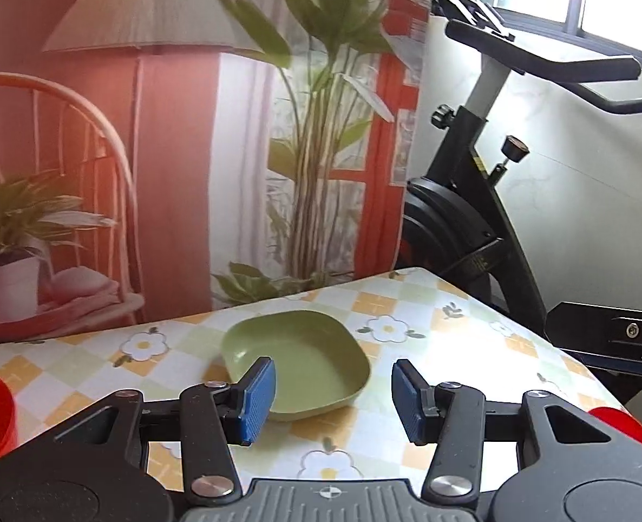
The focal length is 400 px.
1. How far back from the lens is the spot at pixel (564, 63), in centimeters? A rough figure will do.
40 centimetres
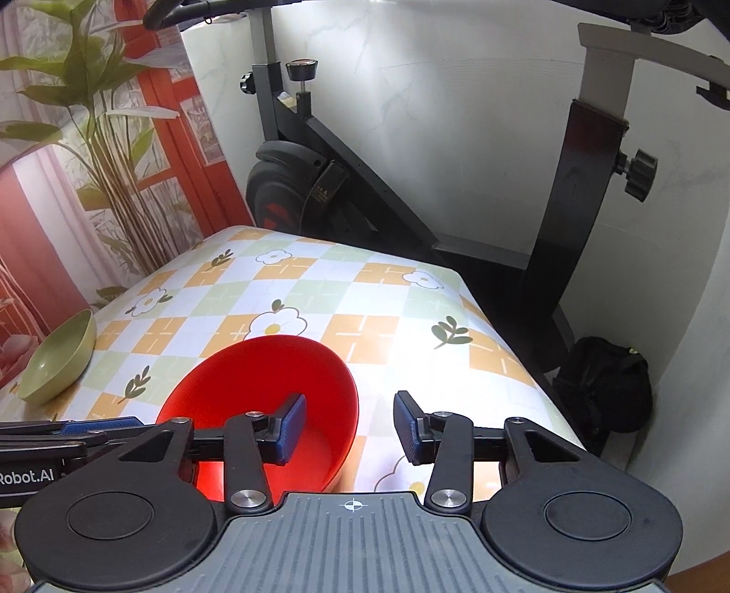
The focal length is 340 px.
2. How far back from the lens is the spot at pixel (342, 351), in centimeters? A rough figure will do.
25 centimetres
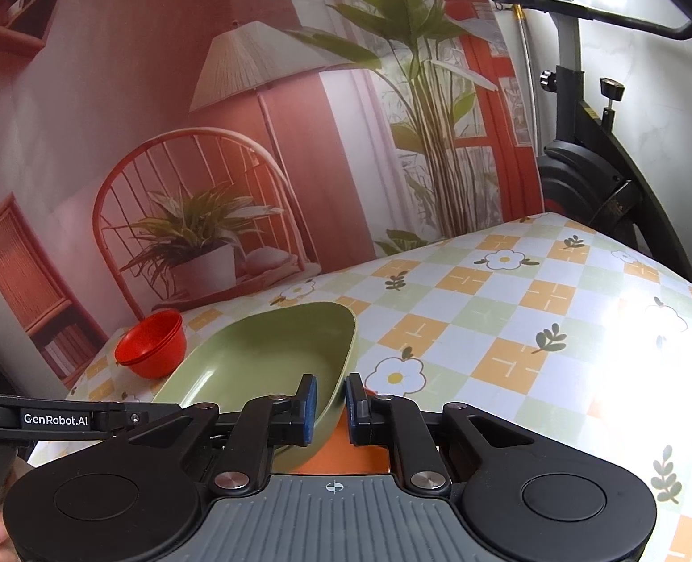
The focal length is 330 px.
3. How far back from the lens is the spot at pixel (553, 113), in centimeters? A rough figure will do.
82 centimetres
